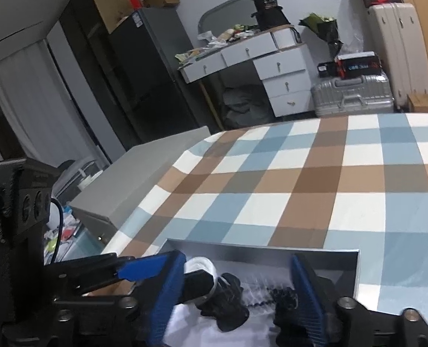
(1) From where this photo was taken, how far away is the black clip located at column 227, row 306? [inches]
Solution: 6.6 inches
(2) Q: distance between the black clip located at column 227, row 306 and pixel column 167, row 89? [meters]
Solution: 1.975 meters
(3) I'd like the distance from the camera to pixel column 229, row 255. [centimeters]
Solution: 19.2 centimeters
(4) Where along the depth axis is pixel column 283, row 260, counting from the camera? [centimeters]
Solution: 15.9 centimeters
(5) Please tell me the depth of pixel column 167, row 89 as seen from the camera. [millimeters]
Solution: 1903 millimeters
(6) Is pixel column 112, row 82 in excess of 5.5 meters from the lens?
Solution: No
